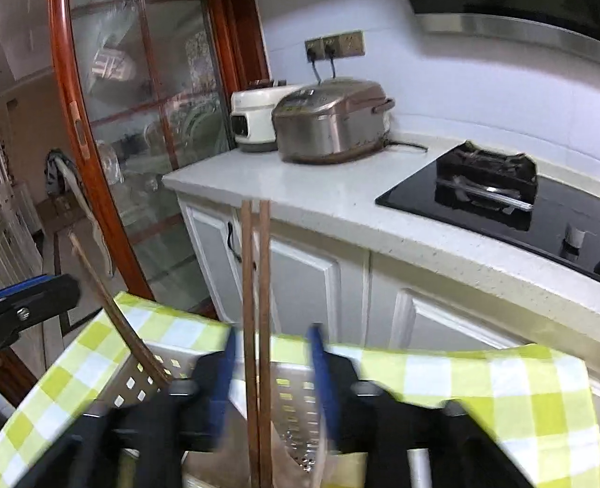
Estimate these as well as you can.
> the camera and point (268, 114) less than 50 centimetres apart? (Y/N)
N
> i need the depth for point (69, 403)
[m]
Approximately 0.269 metres
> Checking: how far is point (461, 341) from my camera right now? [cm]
Approximately 40.1 centimetres
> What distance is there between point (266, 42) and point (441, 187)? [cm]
Approximately 103.1 centimetres
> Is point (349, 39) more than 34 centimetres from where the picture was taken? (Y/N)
Y
